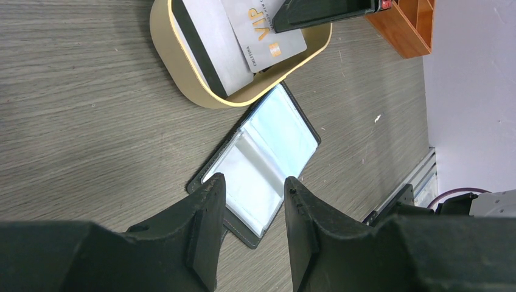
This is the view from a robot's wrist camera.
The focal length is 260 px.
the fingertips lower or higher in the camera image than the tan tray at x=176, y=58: Lower
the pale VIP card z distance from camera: 23 centimetres
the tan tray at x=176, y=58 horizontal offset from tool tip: Left by 5 centimetres
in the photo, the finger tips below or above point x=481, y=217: Above
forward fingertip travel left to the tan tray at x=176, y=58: 8 centimetres
